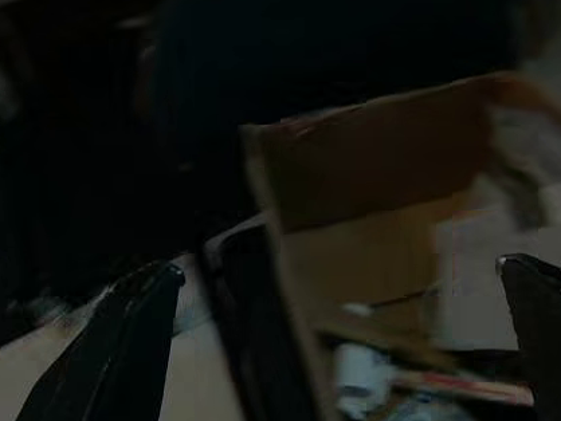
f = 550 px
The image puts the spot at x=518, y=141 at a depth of 0.540 metres.
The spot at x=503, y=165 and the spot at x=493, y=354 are 0.199 metres apart.
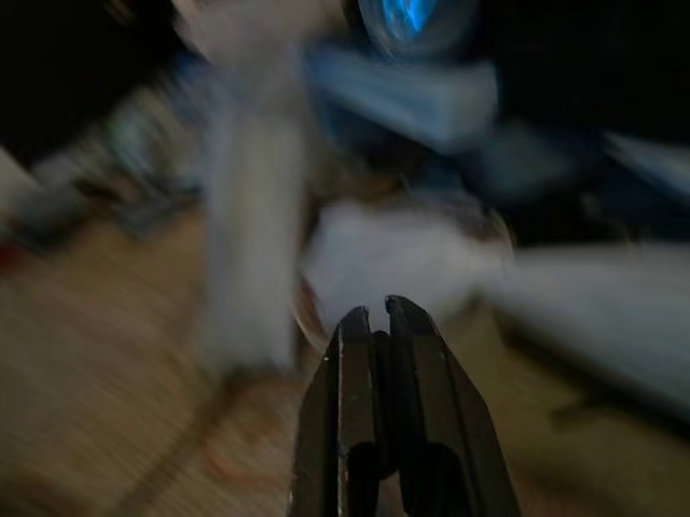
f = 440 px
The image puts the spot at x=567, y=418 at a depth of 0.112 metres.
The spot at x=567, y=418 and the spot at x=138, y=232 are 0.285 metres apart.
